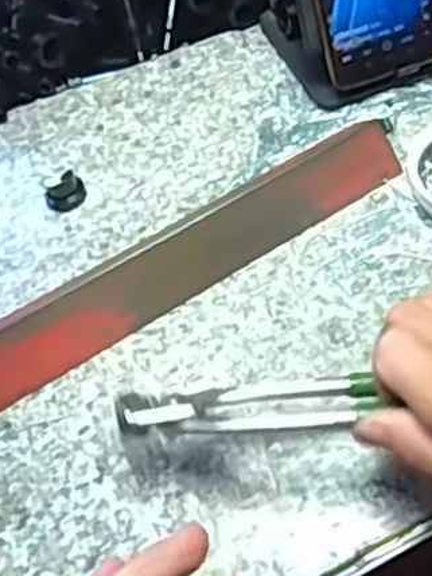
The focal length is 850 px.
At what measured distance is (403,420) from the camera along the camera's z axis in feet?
1.134

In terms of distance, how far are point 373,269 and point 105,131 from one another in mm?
205

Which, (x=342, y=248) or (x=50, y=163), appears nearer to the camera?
(x=342, y=248)

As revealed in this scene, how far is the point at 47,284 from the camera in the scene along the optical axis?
0.489m

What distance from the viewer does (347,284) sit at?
456 mm

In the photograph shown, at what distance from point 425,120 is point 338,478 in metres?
0.234

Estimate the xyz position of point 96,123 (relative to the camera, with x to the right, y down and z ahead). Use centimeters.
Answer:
(-7.9, -10.9, 55.8)

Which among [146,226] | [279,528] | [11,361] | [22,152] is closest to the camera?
[279,528]

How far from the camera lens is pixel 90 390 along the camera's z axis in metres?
0.446

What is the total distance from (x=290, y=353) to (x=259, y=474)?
0.208 feet

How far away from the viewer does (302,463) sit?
40.7 cm

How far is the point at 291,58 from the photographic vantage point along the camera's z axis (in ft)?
1.852

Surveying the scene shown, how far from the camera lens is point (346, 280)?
18.05 inches

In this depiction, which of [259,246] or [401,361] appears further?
[259,246]

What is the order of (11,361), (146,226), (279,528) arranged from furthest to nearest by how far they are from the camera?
1. (146,226)
2. (11,361)
3. (279,528)

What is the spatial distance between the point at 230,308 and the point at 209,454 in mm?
79

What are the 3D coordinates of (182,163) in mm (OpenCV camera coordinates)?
(-21, -78, 526)

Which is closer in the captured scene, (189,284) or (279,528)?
(279,528)

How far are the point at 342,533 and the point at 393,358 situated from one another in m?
0.090

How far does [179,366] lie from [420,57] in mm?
246

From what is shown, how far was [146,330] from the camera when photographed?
461 millimetres

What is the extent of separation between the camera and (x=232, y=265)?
0.474 m

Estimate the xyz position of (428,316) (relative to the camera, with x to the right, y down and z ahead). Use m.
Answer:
(0.090, 0.012, 0.355)
